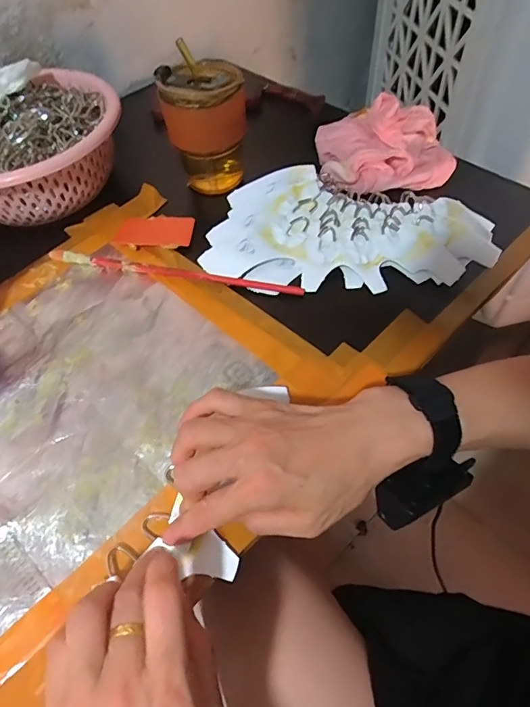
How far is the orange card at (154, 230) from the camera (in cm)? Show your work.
Edge pixels: (118, 230), (193, 233)
Physical size parallel to the image plane ≈ 7.8 cm
Size in pixels = √((193 − 118)² + (233 − 230)²) = 75 px
Focal length ≈ 440 px
Depth = focal length × physical size ÷ size in pixels = 440 × 7.8 ÷ 75 = 45.8 cm
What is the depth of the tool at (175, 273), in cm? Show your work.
Edge pixels: (49, 254), (303, 294)
Physical size parallel to the image plane ≈ 24.9 cm
Size in pixels = √((303 − 49)² + (294 − 254)²) = 257 px
Depth = focal length × physical size ÷ size in pixels = 440 × 24.9 ÷ 257 = 42.6 cm
